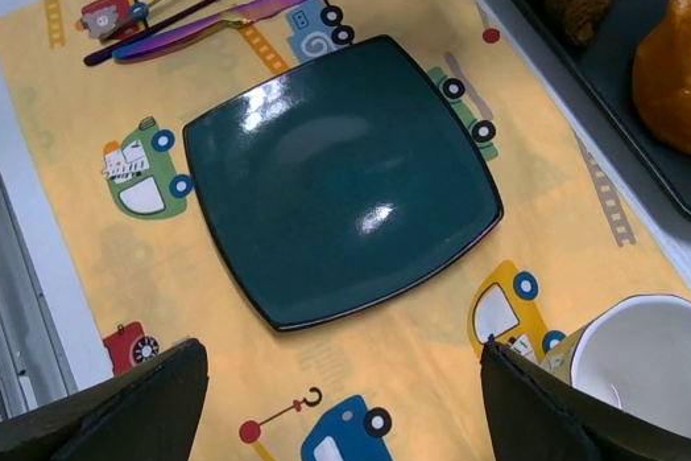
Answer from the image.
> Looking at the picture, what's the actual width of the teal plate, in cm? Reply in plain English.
I'd say 18.5 centimetres.
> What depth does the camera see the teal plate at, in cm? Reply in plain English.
Roughly 35.1 centimetres.
